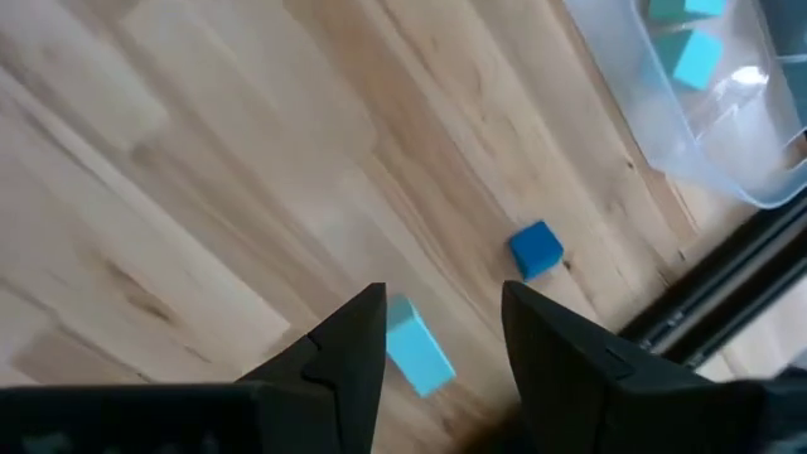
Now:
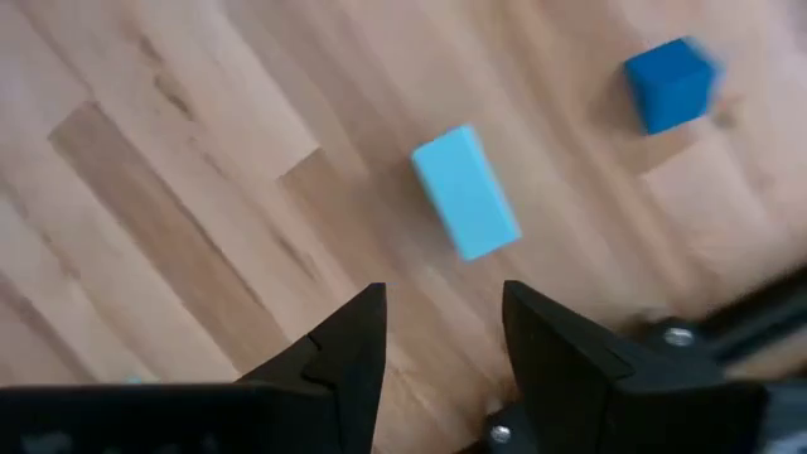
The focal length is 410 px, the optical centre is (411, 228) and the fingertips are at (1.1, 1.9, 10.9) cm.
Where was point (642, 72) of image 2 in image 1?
[518, 243]
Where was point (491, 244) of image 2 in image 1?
[435, 382]
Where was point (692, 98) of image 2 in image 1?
[549, 255]
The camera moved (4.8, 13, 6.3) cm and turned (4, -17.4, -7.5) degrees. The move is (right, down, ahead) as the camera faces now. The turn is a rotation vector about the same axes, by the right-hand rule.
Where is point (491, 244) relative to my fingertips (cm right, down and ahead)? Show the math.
In image 1: (435, 382)
Lens distortion: small
Without the rotation = (435, 382) rotated by (-4, 17.4, 7.5) degrees = (544, 437)
Shift in y = 437 − 244 = 193 px
Pixels from centre = 437 − 228 = 209 px
Depth = (focal length × move down − pixels from centre × move ahead) / shift = (410 × 13 − 209 × 6.3) / 193 = (5330 − 1316.7) / 193 = 4013.3 / 193 = 20.8 cm
Right of the camera = (x − centre x) × depth / focal length = (491 − 411) × 20.8 / 410 = 4.1 cm
Down from the camera = (y − centre y) × depth / focal length = (244 − 228) × 20.8 / 410 = 0.8 cm
Offset = (right, down, depth) − fingertips = (4.1, 0.8, 20.8) − (1.1, 1.9, 10.9) = (3.0, -1.1, 9.9) cm
Would closing now pinch that exact spot? no
